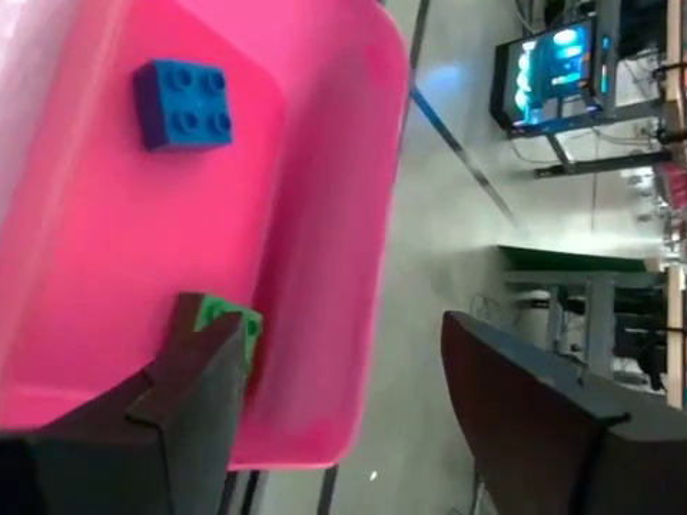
**Estimate the distance between the camera and the blue square block. No need to be exact.**
184 mm.

**Estimate the blue square block's real width, not how big it looks in the image. No need to be exact.**
37 mm.

